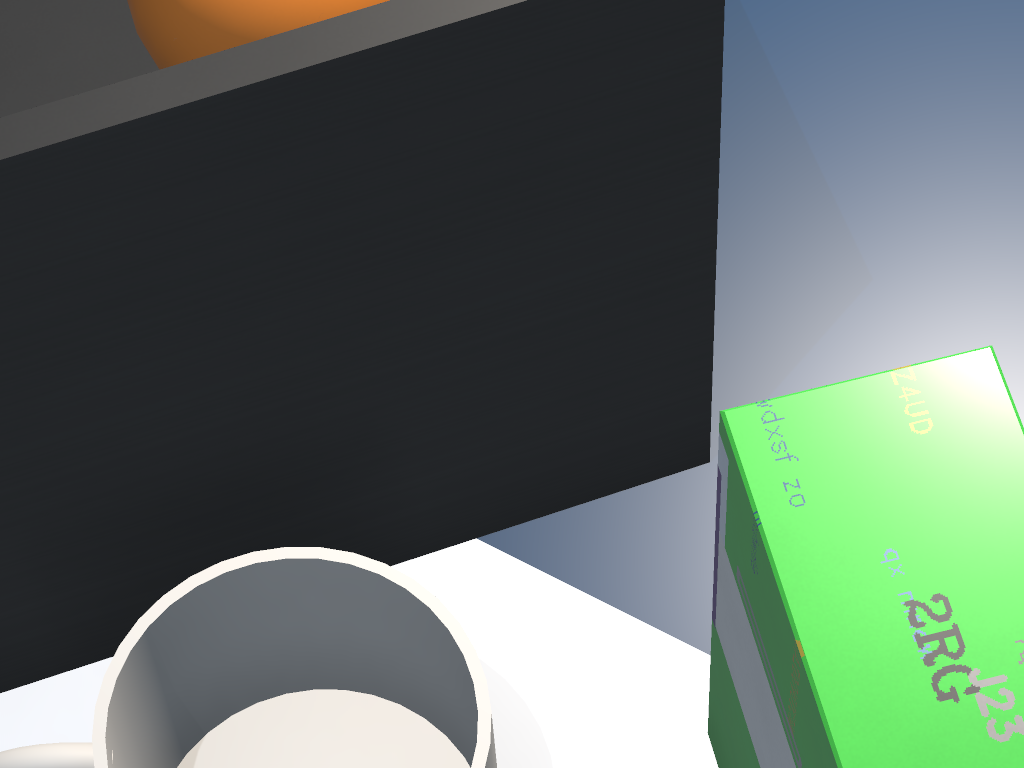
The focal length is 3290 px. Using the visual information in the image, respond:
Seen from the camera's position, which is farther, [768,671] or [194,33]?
[194,33]

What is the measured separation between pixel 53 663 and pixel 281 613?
0.07m

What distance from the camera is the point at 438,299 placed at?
0.74m

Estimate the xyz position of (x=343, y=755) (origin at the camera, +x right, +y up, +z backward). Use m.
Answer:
(-0.041, -0.091, -0.809)

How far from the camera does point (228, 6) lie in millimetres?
799

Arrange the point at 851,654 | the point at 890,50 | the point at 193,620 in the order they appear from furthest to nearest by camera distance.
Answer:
the point at 890,50, the point at 193,620, the point at 851,654

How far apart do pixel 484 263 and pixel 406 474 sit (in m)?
0.09

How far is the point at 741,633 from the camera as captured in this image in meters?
0.71

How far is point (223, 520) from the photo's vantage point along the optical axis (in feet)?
2.59

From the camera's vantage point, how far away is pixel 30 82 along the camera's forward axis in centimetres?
91.5

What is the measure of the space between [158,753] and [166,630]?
47 millimetres

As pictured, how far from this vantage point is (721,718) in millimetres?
780

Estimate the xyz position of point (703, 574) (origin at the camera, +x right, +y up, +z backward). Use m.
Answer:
(0.049, -0.048, -0.835)

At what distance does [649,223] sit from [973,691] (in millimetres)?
153

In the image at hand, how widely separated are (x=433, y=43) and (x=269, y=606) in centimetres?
17.5

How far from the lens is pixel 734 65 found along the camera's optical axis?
91.3cm

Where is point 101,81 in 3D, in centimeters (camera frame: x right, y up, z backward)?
(-11.4, 8.4, -91.4)

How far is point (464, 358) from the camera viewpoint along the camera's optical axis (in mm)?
764

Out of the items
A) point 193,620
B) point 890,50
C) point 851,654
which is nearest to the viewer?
point 851,654

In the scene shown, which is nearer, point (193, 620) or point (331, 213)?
point (331, 213)

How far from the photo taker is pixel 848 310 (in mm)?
873

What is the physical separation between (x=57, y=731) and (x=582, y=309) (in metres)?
0.17
